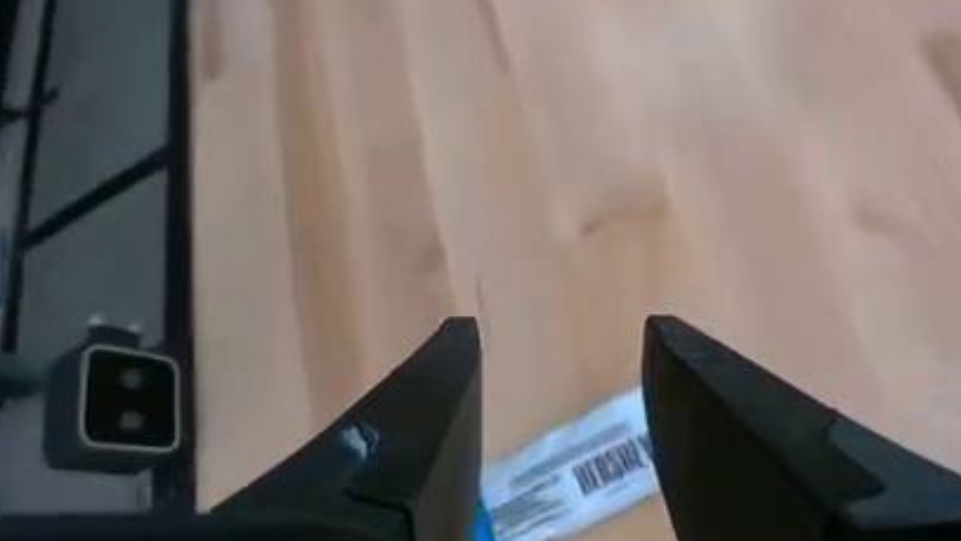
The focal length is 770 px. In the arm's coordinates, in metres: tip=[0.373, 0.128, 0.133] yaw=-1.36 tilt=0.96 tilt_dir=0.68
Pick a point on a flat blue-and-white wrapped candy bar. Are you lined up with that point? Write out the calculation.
Flat blue-and-white wrapped candy bar: pixel (560, 480)
Going straight down, the gripper lands at: (810, 478)
Offset right in the picture ≈ -0.068 m
Offset up in the picture ≈ 0.002 m
Picture right, in the arm's axes = (cos(yaw), sin(yaw)) = (cos(-1.36), sin(-1.36)) = (0.209, -0.978)
Picture up, in the arm's axes = (-sin(yaw), cos(yaw)) = (0.978, 0.209)
Move = offset right · picture right + offset up · picture up = -0.068 · (0.209, -0.978) + 0.002 · (0.978, 0.209) = (-0.012, 0.067) m
Goal = tip + move = (0.373, 0.128) + (-0.012, 0.067) = (0.361, 0.195) m
Distance to move = √((-0.012)² + 0.067²) = 0.068 m
Lined up (within 0.02 m)? 0.068 ≥ 0.02, so no
